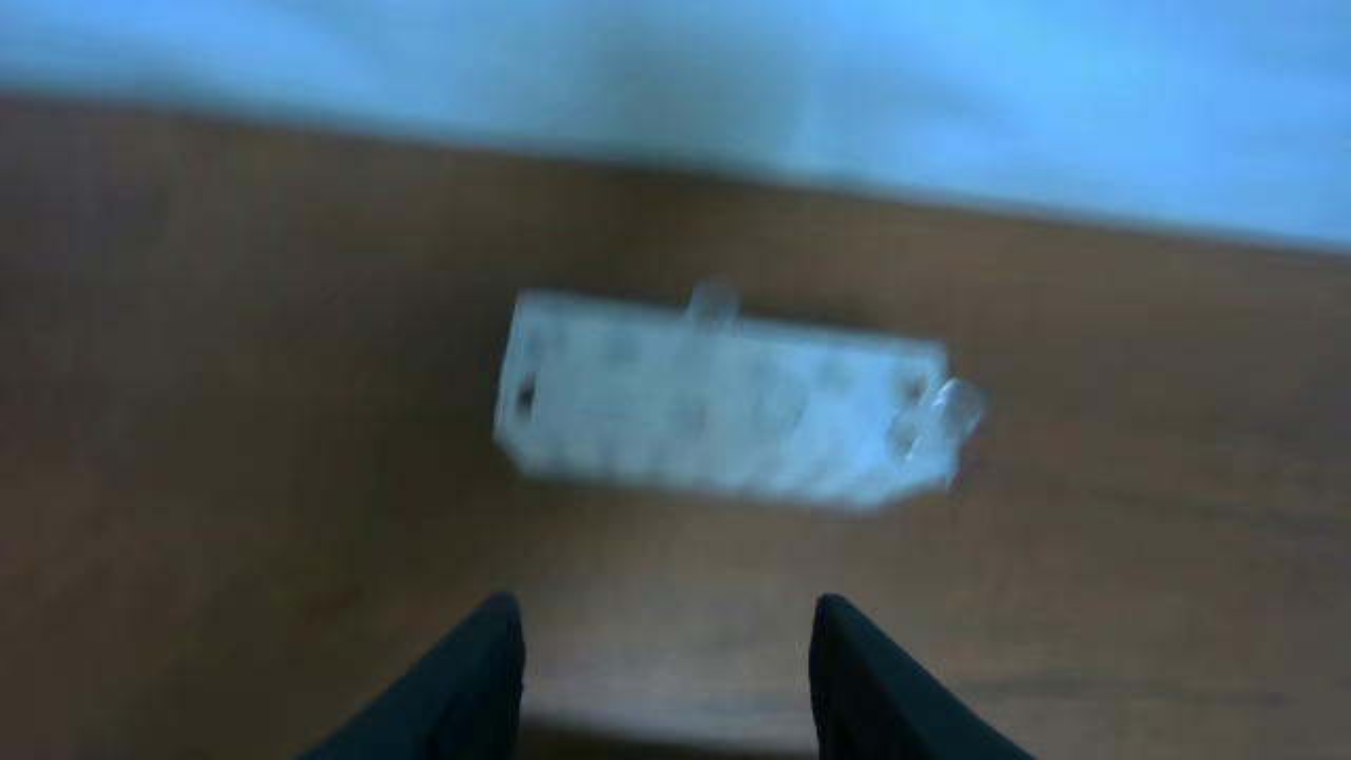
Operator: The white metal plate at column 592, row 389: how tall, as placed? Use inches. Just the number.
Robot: 3.5
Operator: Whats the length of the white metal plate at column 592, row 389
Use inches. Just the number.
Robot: 7.1
